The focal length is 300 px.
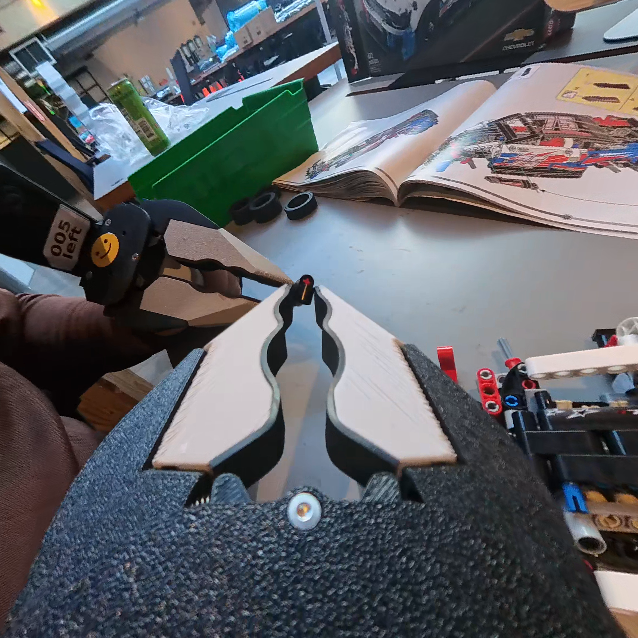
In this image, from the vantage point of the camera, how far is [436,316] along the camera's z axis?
0.703ft

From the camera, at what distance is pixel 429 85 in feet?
1.71

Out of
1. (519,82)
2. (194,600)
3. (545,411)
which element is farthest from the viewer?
(519,82)

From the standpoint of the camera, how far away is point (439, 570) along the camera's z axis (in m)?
0.05

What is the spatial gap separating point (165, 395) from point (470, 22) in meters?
0.68

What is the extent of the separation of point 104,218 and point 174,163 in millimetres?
422

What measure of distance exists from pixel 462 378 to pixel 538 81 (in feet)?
1.03

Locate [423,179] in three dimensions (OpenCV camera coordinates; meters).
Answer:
(0.093, -0.125, 0.274)

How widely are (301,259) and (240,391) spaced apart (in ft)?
0.86

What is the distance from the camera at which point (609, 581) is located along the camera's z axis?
0.281ft

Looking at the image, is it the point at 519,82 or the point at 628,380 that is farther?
the point at 519,82

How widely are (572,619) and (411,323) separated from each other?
18.0 centimetres

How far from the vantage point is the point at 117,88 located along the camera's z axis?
62.6 cm

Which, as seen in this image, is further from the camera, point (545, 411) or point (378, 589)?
point (545, 411)

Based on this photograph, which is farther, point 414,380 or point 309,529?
point 414,380

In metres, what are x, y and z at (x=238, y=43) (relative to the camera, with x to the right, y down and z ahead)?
(-0.771, -2.613, 2.829)

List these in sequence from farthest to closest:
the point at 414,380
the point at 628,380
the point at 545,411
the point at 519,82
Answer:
the point at 519,82, the point at 628,380, the point at 545,411, the point at 414,380

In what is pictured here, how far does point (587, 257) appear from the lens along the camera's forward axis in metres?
0.20

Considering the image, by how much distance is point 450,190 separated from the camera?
275 millimetres

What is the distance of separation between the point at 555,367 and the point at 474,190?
178 millimetres

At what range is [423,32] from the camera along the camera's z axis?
54.4 cm

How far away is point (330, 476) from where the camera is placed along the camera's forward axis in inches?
6.73

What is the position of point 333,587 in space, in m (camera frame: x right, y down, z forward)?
(0.002, 0.039, 0.043)
